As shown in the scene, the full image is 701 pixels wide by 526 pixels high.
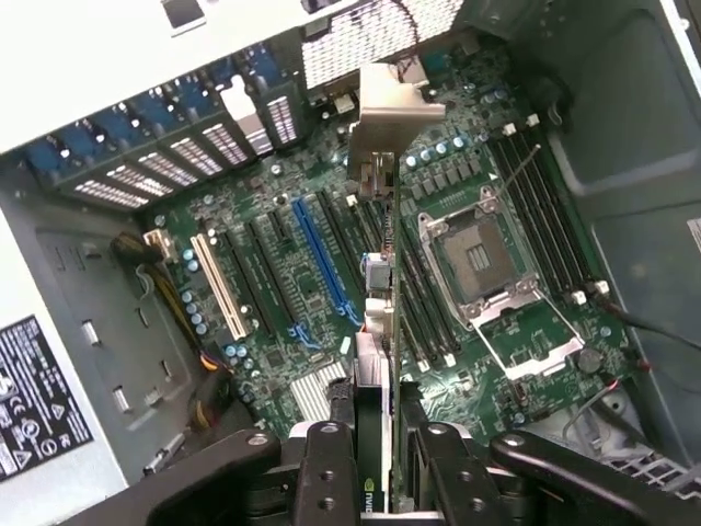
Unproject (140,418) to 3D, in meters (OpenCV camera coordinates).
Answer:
(-0.114, 0.082, 0.234)

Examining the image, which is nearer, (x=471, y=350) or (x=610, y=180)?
(x=610, y=180)

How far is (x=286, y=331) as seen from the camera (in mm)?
344

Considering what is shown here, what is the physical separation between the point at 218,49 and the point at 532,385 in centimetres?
32.7

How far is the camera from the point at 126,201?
305 millimetres

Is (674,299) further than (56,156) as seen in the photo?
Yes

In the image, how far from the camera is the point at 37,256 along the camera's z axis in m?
0.21

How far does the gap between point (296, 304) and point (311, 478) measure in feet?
0.87

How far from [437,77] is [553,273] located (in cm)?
18.5

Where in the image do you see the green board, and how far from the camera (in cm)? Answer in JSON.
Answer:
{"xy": [274, 274], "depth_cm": 33.6}

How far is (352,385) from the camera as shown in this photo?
0.14 m

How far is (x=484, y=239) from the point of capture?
13.68 inches

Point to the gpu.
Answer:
(380, 318)

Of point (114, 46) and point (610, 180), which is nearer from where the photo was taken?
point (114, 46)

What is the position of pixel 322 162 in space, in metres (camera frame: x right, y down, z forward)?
(-0.022, -0.084, 0.345)

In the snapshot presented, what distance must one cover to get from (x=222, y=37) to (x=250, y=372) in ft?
0.79

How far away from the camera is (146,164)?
0.846ft

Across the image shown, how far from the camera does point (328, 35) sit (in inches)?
9.61

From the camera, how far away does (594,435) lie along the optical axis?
14.58 inches
